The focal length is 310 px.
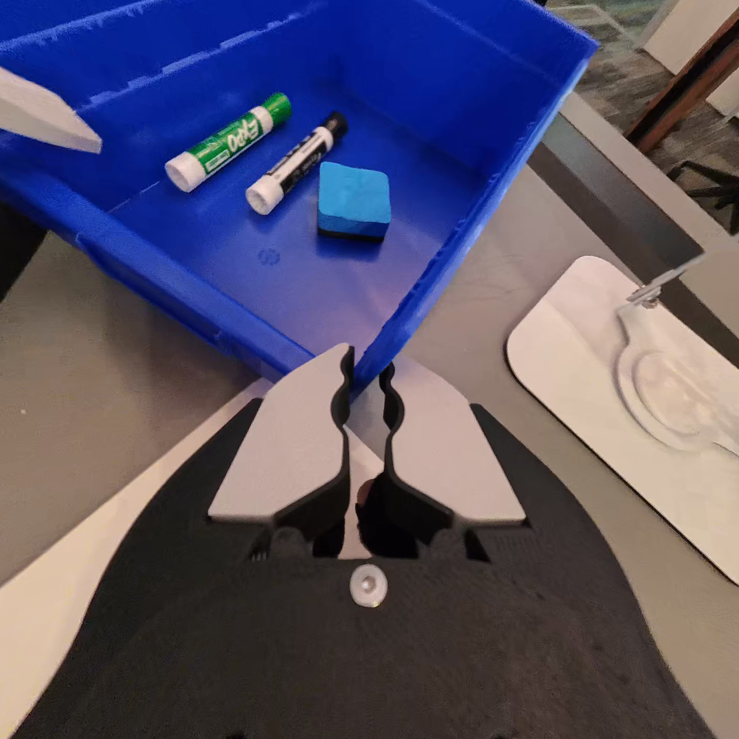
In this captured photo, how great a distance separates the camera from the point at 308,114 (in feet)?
0.861

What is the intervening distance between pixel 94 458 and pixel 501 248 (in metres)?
0.307

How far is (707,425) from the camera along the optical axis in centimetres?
22.7

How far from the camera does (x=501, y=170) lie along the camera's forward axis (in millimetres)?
173

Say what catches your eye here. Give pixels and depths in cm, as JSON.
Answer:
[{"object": "blue bin", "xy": [453, 248], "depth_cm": 12.3}]

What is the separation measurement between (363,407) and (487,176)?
24.3cm

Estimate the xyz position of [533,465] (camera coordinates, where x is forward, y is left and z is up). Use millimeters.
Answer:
(75, -40, -23)

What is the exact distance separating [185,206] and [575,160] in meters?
0.394

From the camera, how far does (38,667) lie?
11.9 cm

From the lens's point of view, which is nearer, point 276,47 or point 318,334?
point 318,334

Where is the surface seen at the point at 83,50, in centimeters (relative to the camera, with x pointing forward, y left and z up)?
(14.8, 13.7, 15.2)

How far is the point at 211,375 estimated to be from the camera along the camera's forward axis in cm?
17.4

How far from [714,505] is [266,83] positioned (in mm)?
440

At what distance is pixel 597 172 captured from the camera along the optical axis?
0.342 m

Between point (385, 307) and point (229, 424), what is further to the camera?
point (385, 307)

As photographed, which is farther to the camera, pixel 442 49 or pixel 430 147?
pixel 430 147

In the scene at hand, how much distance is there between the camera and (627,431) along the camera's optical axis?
0.711 ft

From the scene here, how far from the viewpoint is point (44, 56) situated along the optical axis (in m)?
0.139
